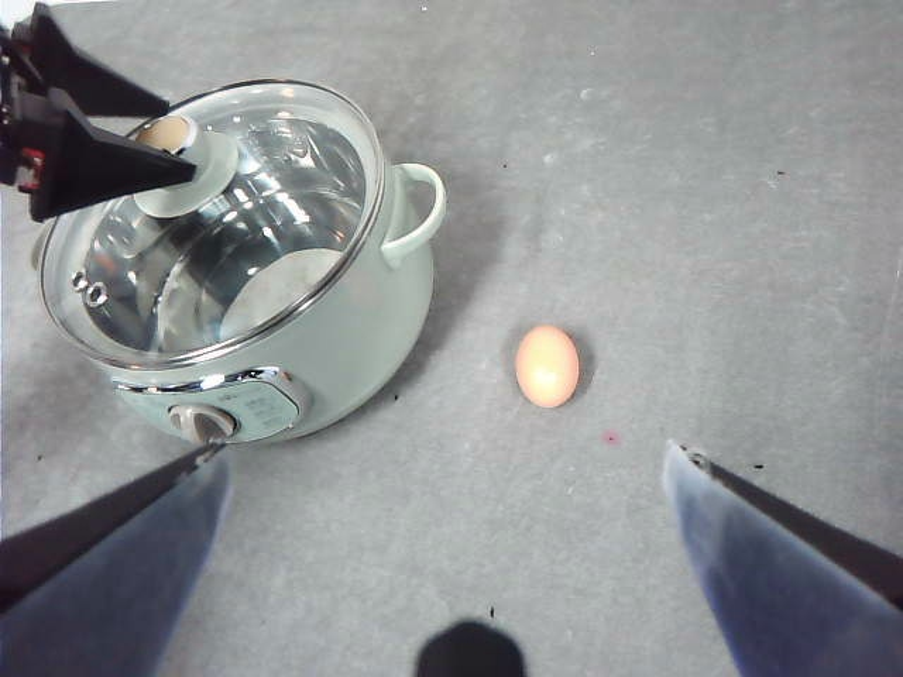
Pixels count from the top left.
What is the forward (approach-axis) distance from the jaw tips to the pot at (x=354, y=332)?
Close to 25.6 cm.
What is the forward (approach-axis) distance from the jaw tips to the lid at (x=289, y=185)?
Close to 37.3 cm.
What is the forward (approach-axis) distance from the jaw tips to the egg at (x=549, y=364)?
Close to 26.6 cm.
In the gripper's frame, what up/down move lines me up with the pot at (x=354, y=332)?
It's 6.9 cm down.
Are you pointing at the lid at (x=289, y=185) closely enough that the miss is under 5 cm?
no
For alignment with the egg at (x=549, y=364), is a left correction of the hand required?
no
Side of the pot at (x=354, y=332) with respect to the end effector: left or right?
Looks like left.
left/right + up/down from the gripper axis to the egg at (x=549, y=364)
The gripper should go 5.8 cm right and 9.5 cm down.
